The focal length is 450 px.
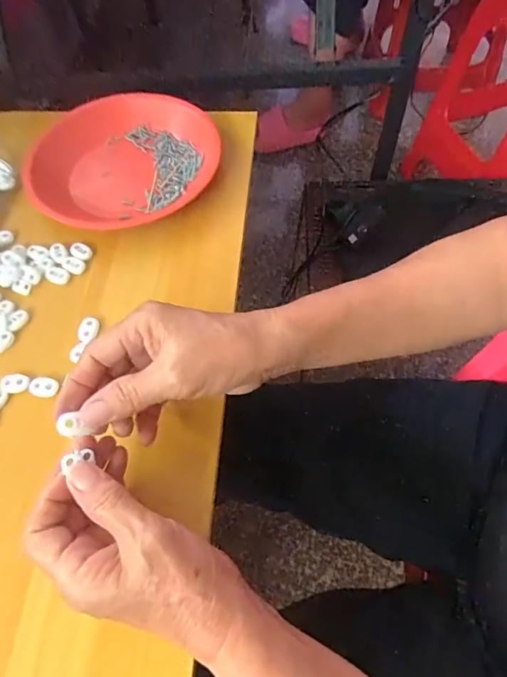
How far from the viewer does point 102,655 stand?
0.273m

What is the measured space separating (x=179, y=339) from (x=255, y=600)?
0.158 meters

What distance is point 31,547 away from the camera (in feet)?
0.790

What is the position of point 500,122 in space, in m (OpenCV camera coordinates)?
(0.678, -0.592, 1.221)

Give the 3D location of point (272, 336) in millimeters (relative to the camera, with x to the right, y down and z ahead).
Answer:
(12, -2, 280)

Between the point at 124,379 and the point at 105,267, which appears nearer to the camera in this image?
the point at 124,379

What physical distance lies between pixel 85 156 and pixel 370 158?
3.199ft

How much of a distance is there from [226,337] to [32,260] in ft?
0.814

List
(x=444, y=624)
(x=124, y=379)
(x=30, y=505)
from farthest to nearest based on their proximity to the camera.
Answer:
1. (x=444, y=624)
2. (x=30, y=505)
3. (x=124, y=379)

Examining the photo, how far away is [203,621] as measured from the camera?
0.758 feet

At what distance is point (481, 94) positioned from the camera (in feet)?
3.605

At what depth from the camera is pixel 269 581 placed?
2.457 ft

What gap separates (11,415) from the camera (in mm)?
347

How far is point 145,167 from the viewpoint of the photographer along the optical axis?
1.558 ft

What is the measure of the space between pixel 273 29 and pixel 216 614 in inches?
71.90

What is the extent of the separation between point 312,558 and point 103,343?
64.2cm

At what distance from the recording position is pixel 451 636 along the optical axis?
1.266 feet

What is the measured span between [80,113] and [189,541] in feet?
1.535

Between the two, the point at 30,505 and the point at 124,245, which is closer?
the point at 30,505

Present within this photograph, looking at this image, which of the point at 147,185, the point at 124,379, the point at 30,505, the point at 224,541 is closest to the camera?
the point at 124,379

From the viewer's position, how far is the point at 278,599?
0.738m

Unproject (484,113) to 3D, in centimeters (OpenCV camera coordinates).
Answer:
(61.4, -59.7, 118.5)
